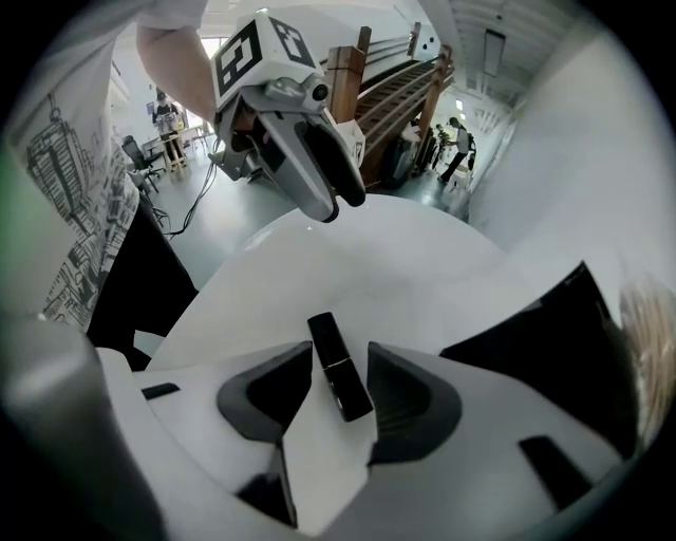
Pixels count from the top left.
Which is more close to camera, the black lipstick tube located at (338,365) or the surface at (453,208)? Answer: the black lipstick tube located at (338,365)
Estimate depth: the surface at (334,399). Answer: about 9.3 centimetres
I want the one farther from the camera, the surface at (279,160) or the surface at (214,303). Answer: the surface at (214,303)
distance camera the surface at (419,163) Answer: about 260.3 centimetres
